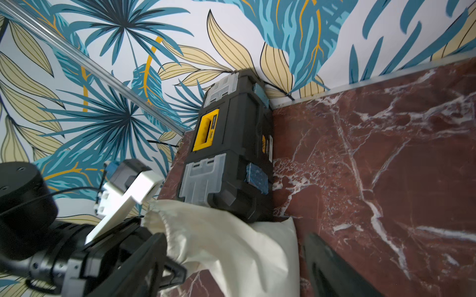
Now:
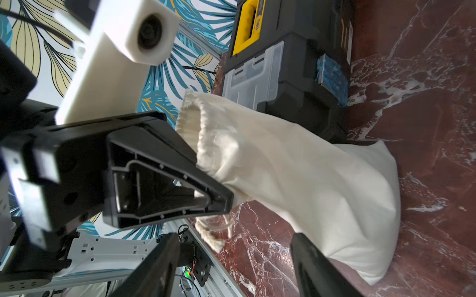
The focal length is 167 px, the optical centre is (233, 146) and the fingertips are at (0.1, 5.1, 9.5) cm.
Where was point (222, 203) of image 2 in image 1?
[180, 277]
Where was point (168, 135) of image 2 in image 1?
[148, 236]
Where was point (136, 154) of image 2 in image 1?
[133, 253]
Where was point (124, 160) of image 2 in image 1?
[125, 258]
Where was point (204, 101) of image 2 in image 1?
[164, 212]
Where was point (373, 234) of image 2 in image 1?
[271, 289]
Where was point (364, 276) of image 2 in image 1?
out of view
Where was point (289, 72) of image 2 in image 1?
[228, 175]
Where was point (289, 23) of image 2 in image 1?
[228, 143]
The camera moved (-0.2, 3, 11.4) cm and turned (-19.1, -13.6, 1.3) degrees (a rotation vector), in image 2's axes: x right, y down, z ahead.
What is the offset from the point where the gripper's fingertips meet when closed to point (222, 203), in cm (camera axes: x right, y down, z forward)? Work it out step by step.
Same point in image 1: (180, 277)
Lens distortion: small
With the camera's turn undone = (180, 277) rotated by (19.1, 13.6, -1.3) degrees = (229, 201)
Shift in x = 229 - 222 = 7 px, too small to triangulate
Depth by eye: about 10.8 cm
Right of the camera: about -0.8 cm
Down from the camera: about 3.5 cm
From the fingertips = (right, down, depth) - fingertips = (-0.8, 3.5, 10.8) - (0.1, 5.1, 9.5) = (-0.9, -1.6, 1.3) cm
Between the fingers? no
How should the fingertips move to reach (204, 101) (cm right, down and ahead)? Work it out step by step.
Same point in image 1: (164, 212)
Lens distortion: small, but non-square pixels can throw off triangulation
Depth by eye: about 13.2 cm
Right of the camera: about -2.3 cm
Down from the camera: about -3.3 cm
From the fingertips = (right, down, depth) - fingertips = (-2.3, -3.3, 13.2) - (0.1, 5.1, 9.5) = (-2.4, -8.4, 3.7) cm
Between the fingers? no
